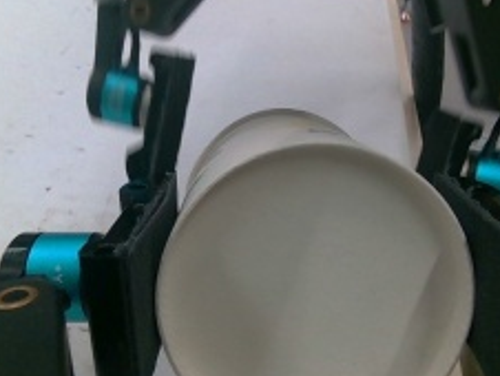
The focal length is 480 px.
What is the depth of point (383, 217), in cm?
8.1
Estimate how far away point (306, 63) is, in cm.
35.0
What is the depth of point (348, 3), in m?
0.42
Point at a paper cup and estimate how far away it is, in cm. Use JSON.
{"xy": [315, 284], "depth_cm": 8.2}
